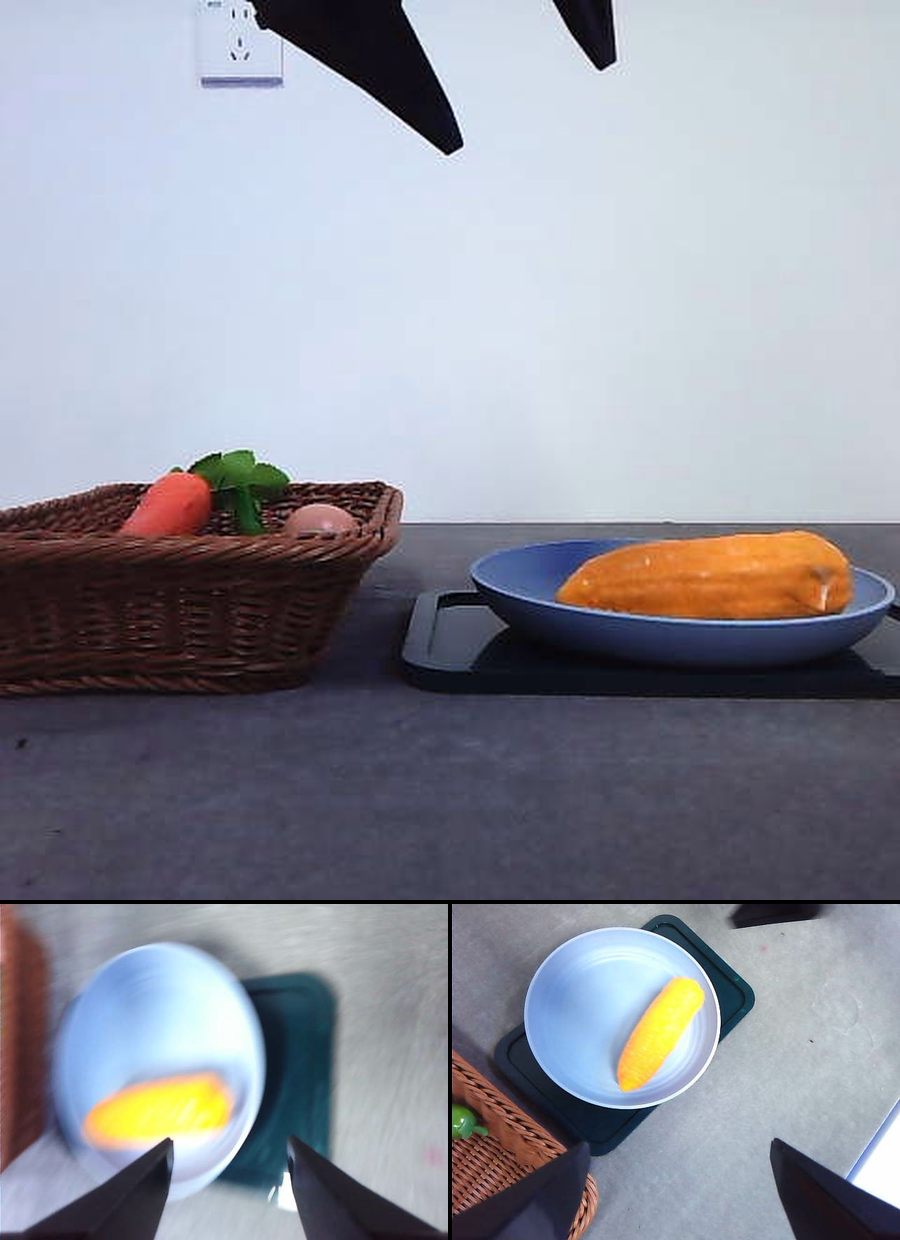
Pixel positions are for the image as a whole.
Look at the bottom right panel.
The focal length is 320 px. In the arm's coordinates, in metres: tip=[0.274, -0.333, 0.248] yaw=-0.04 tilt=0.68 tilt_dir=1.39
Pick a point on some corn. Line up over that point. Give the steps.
Corn: at (660, 1032)
Going straight down, the gripper lands at: (658, 1165)
Error right in the image: about -0.003 m
Error up in the image: about 0.125 m
Image right, in the arm's axes = (cos(yaw), sin(yaw)) = (cos(-0.04), sin(-0.04)) = (0.999, -0.040)
Image up, in the arm's axes = (-sin(yaw), cos(yaw)) = (0.040, 0.999)
Move = error right * image right + error up * image up = -0.003 * (0.999, -0.040) + 0.125 * (0.040, 0.999) = (0.002, 0.125) m
New position = tip + move = (0.274, -0.333) + (0.002, 0.125) = (0.276, -0.208) m
Length of the move = sqrt(0.002^2 + 0.125^2) = 0.125 m
Lined up before moving (within 0.02 m)? 0.125 >= 0.02, so no
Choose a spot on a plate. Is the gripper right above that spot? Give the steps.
Plate: at (584, 995)
Going straight down, the gripper lands at: (658, 1165)
Error right in the image: about -0.087 m
Error up in the image: about 0.185 m
Image right, in the arm's axes = (cos(yaw), sin(yaw)) = (cos(-0.04), sin(-0.04)) = (0.999, -0.040)
Image up, in the arm's axes = (-sin(yaw), cos(yaw)) = (0.040, 0.999)
Move = error right * image right + error up * image up = -0.087 * (0.999, -0.040) + 0.185 * (0.040, 0.999) = (-0.080, 0.188) m
New position = tip + move = (0.274, -0.333) + (-0.080, 0.188) = (0.194, -0.145) m
Length of the move = sqrt((-0.080)^2 + 0.188^2) = 0.204 m
Lined up (within 0.02 m)? 0.204 >= 0.02, so no
